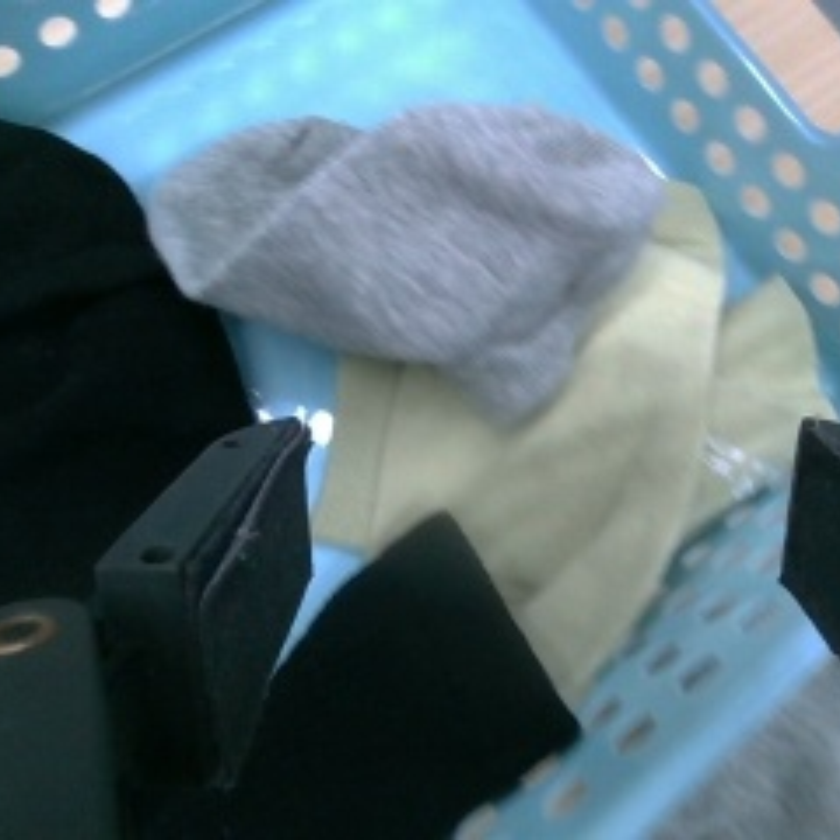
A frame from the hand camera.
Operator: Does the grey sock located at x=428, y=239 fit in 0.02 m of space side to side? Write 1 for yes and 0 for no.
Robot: 0
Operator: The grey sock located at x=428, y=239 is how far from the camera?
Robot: 143 mm.
